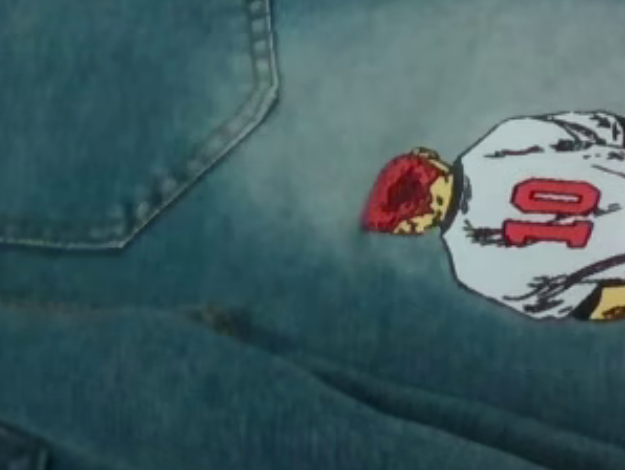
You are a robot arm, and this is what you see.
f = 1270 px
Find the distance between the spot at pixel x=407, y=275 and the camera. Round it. 33 centimeters
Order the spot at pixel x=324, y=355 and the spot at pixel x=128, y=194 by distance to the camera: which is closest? the spot at pixel x=324, y=355
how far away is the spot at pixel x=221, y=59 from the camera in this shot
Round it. 39 centimeters
